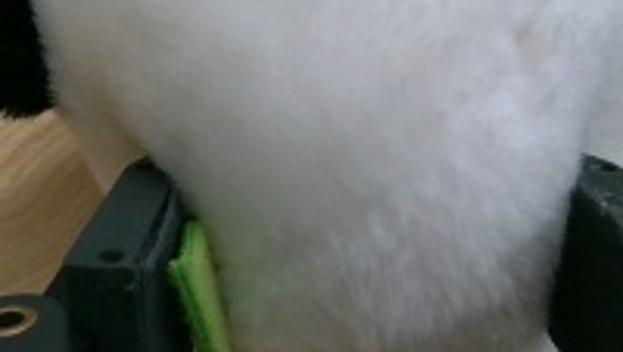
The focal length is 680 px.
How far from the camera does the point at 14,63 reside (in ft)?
0.408

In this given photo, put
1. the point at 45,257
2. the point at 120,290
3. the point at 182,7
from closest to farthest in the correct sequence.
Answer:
the point at 120,290, the point at 182,7, the point at 45,257

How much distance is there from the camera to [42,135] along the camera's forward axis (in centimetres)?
15.8

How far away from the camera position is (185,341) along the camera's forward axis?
0.086 meters

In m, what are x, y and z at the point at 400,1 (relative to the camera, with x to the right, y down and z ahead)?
(0.011, -0.023, 0.088)

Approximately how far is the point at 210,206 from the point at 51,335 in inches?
1.12

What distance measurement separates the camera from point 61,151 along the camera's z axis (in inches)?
6.21

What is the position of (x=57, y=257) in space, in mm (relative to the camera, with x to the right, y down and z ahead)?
(-54, 17, 142)

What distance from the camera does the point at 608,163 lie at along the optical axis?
0.092 meters

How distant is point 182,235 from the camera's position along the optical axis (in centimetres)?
8.6

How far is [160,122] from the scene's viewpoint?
9.0cm

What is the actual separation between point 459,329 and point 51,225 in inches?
3.80

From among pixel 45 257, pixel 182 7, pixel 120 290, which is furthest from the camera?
pixel 45 257

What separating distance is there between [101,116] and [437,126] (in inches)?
2.08

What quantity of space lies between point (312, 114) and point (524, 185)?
0.092 feet

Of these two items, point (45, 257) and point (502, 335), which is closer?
point (502, 335)

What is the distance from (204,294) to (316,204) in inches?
0.79

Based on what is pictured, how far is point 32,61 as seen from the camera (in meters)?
0.125

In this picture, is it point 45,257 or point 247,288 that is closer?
point 247,288

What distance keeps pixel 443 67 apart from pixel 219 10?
1.20 inches

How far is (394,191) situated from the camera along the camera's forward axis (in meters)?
0.091

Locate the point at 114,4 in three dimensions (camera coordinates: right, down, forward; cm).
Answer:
(-2.8, -2.5, 9.6)
